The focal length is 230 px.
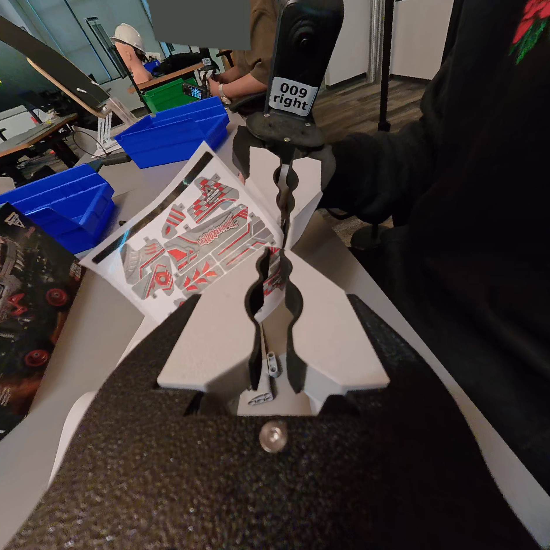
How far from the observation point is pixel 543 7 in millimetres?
148

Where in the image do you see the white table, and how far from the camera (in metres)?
[96, 328], 0.328 metres

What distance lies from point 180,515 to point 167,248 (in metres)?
0.138

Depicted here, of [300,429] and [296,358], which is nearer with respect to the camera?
[300,429]

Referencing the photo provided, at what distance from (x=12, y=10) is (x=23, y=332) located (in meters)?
8.566

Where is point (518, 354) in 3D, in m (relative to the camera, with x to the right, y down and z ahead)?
(0.187, 0.061, 0.179)

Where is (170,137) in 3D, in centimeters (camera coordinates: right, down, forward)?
(-29.7, -39.5, 67.0)

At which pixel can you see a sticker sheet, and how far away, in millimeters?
[193, 237], 151 millimeters

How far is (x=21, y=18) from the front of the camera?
190.13 inches

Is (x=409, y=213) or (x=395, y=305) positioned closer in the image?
(x=395, y=305)

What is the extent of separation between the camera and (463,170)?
21.0 centimetres

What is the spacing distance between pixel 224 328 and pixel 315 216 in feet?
1.047

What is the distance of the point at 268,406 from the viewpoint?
21.0 centimetres

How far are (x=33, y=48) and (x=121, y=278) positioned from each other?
1343 millimetres

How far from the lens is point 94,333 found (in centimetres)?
32.2

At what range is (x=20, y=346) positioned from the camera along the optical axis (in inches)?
11.15

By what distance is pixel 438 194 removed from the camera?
23.4 centimetres

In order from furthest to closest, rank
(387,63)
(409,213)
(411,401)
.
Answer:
(387,63) → (409,213) → (411,401)

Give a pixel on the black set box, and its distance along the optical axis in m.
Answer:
(23, 298), 0.307 m

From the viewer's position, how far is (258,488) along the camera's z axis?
0.043 meters
